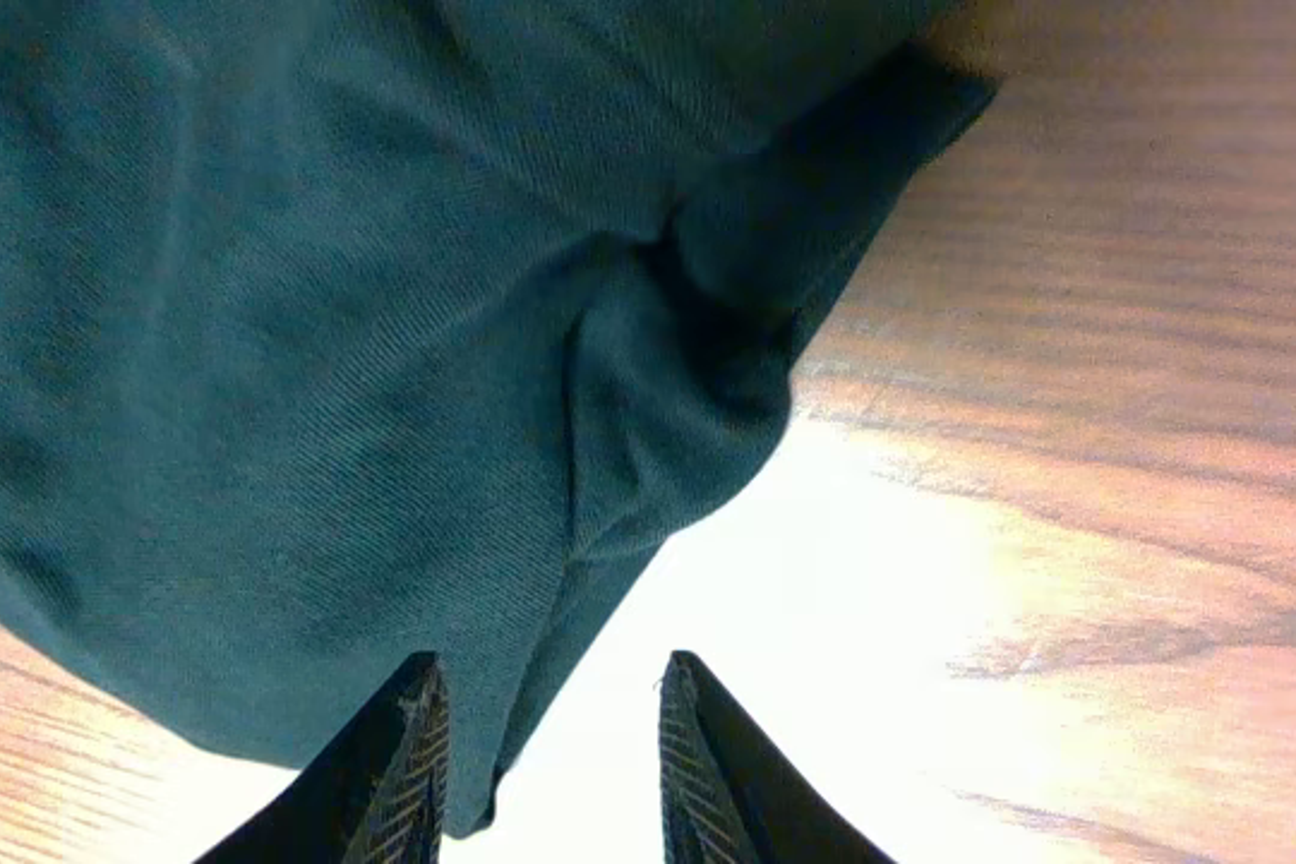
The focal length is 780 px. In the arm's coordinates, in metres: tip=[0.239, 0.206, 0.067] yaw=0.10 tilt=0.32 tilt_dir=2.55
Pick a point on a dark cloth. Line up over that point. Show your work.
Dark cloth: pixel (330, 286)
Spot straight below the gripper: (629, 548)
Offset right in the image ≈ -0.054 m
Offset up in the image ≈ 0.049 m
Image right, in the arm's axes = (cos(yaw), sin(yaw)) = (cos(0.10), sin(0.10)) = (0.995, 0.100)
Image up, in the arm's axes = (-sin(yaw), cos(yaw)) = (-0.100, 0.995)
Move = offset right * image right + offset up * image up = -0.054 * (0.995, 0.100) + 0.049 * (-0.100, 0.995) = (-0.059, 0.043) m
Goal = tip + move = (0.239, 0.206) + (-0.059, 0.043) = (0.180, 0.249) m
Distance to move = sqrt((-0.059)^2 + 0.043^2) = 0.073 m
Lined up before the move (within 0.02 m)? 0.073 >= 0.02, so no
